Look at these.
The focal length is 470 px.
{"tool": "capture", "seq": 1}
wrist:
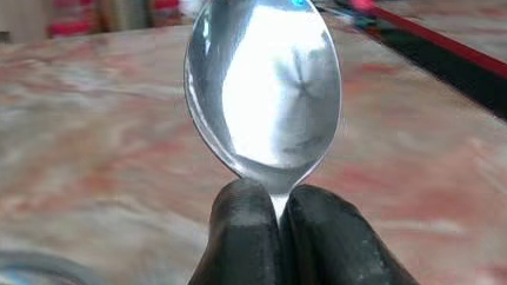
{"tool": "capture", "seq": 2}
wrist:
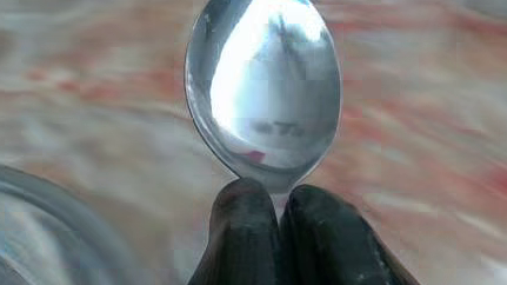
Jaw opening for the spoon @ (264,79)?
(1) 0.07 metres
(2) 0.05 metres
2
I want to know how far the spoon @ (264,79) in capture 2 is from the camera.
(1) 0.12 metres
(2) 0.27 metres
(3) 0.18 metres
1
